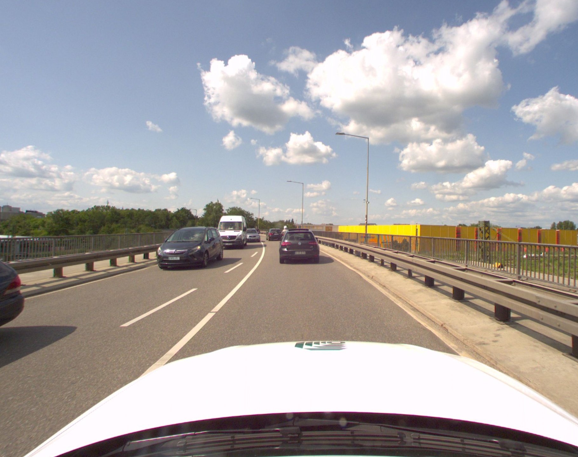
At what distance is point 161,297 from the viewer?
7317mm

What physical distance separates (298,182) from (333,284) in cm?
4227

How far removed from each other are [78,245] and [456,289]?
50.9 feet

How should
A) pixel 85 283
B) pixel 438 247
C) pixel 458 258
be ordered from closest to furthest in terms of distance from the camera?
pixel 85 283
pixel 458 258
pixel 438 247

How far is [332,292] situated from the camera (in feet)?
23.2

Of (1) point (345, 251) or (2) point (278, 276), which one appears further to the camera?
(1) point (345, 251)

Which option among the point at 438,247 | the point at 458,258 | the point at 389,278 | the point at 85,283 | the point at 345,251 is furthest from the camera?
the point at 345,251

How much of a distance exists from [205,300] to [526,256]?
7.77 metres

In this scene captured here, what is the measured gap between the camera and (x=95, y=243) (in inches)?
629

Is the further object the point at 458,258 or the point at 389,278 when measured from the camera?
the point at 458,258

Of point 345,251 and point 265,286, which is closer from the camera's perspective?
point 265,286

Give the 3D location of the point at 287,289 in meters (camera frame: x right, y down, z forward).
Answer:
(-0.01, 1.47, 7.63)

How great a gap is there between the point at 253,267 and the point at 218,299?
206 inches

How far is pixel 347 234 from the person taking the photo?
2807cm

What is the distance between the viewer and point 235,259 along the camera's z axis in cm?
1557

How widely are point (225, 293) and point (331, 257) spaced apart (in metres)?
8.62

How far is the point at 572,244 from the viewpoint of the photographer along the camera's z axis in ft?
19.4

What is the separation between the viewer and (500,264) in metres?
10.2

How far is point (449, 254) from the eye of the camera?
439 inches

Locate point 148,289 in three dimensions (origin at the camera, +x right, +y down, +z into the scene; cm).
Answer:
(-358, 154, 832)

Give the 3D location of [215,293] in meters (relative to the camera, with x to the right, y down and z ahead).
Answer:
(-1.68, 1.50, 7.43)

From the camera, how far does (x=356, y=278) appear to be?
28.7ft

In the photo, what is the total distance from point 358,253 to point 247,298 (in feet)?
29.8
